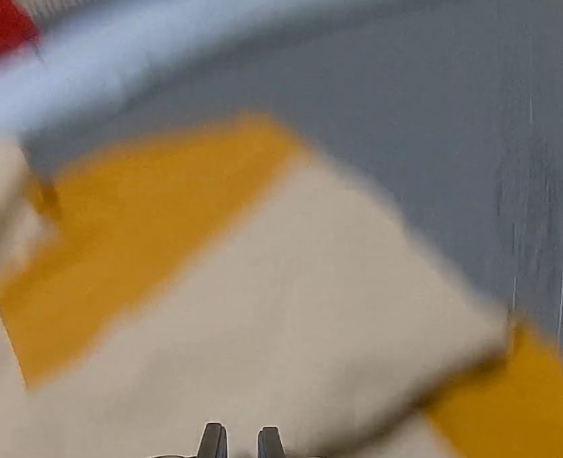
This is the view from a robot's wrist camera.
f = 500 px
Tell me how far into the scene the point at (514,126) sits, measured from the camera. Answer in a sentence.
It's roughly 403 millimeters from the lens.

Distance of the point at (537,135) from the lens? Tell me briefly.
About 389 millimeters from the camera.

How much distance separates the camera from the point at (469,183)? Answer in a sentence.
The camera is 350 millimeters from the point at (469,183).

